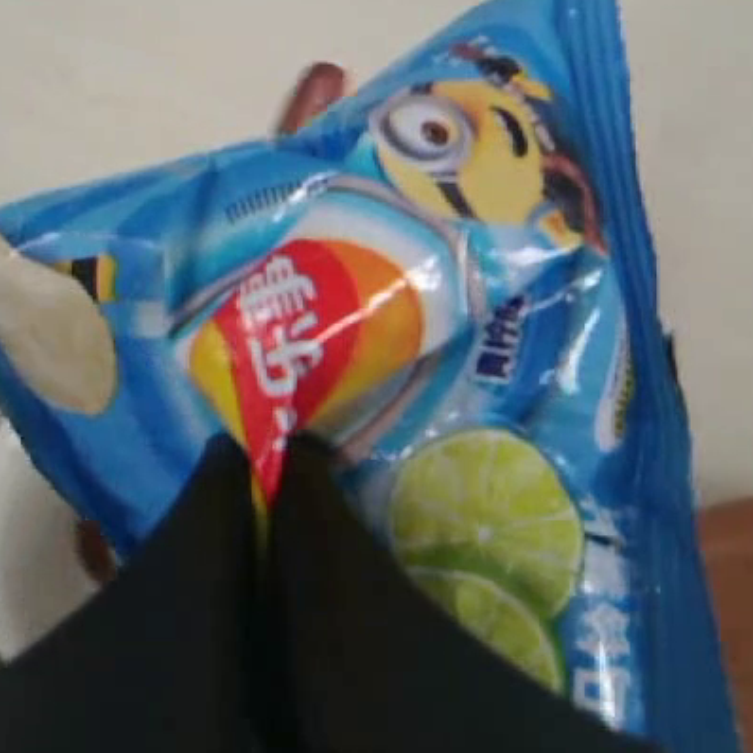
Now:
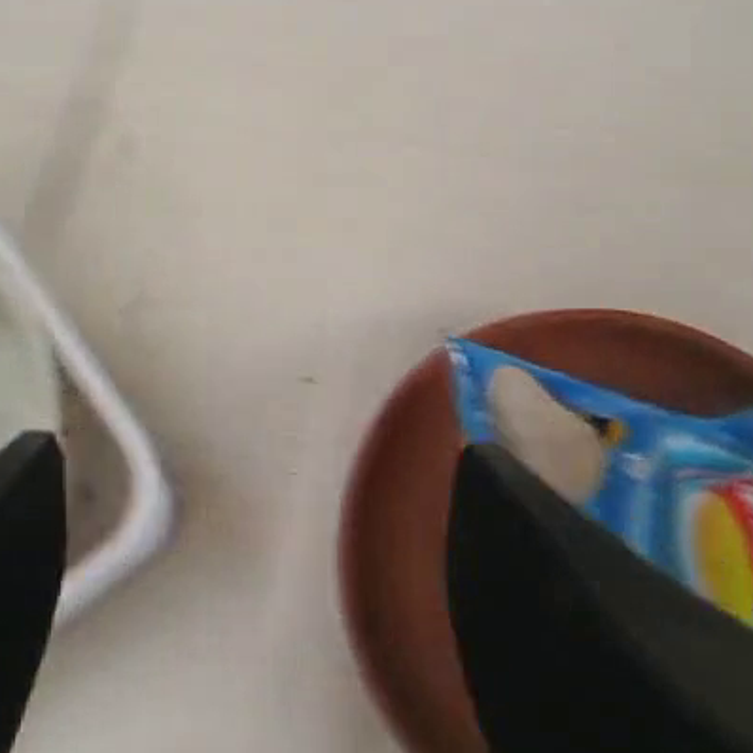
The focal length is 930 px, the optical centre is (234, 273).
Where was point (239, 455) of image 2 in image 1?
hidden
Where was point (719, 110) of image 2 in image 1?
out of view
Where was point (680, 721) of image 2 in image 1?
on the gripper
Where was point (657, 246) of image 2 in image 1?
out of view
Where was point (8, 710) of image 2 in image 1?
on the gripper
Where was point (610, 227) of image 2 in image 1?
out of view
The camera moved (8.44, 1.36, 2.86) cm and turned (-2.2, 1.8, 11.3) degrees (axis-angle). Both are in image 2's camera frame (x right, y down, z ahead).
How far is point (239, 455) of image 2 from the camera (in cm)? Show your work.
Same point in image 1: hidden, so can't triangulate
Depth by eye ≈ 29.5 cm
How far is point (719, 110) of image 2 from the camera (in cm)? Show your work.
Same point in image 1: out of view, so can't triangulate
Depth by eye ≈ 31.4 cm
